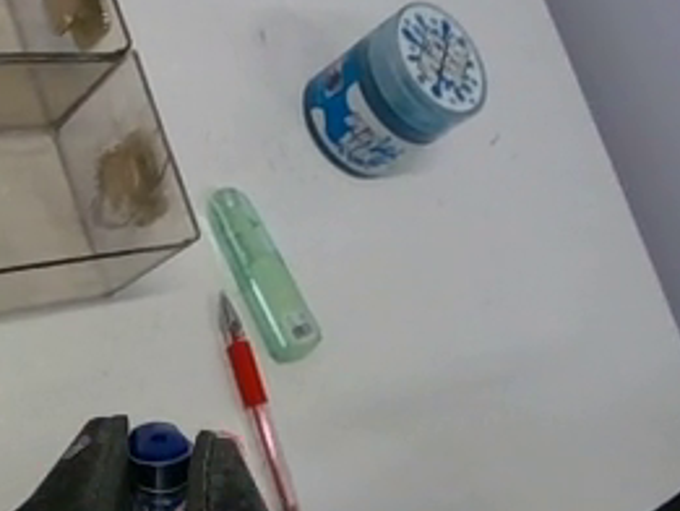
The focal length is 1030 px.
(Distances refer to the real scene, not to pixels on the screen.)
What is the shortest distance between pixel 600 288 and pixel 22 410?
41.6 cm

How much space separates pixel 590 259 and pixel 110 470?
1.940 feet

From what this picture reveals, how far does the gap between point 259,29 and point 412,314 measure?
0.558 ft

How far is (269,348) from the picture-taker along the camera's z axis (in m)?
0.47

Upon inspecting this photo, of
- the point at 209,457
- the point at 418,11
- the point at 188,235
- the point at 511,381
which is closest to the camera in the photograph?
the point at 209,457

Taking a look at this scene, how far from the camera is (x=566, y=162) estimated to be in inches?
27.83

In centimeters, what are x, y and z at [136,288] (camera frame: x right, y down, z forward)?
(-8.7, 1.4, 43.3)

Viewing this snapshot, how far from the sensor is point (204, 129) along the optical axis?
49.7 cm

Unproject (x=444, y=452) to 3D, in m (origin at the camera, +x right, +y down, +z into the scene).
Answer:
(0.052, 0.100, 0.524)

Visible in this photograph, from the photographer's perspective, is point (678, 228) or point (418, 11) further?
point (678, 228)

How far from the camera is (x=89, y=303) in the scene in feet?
1.36

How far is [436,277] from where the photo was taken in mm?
571

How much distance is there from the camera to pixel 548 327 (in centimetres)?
62.2

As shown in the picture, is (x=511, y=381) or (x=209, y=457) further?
(x=511, y=381)

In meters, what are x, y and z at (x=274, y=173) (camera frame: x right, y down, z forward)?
(-0.034, -0.040, 0.517)

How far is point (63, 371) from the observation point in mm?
394

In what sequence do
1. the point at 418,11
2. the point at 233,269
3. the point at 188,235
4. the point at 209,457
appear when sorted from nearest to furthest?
the point at 209,457 < the point at 188,235 < the point at 233,269 < the point at 418,11

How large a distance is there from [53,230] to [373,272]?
0.603 ft

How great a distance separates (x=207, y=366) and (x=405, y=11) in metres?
0.20

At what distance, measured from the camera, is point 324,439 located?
473 mm

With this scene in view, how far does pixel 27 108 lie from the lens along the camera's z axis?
40.5cm

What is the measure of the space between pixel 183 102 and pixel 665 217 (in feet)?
1.35

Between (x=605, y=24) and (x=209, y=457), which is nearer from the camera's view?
(x=209, y=457)
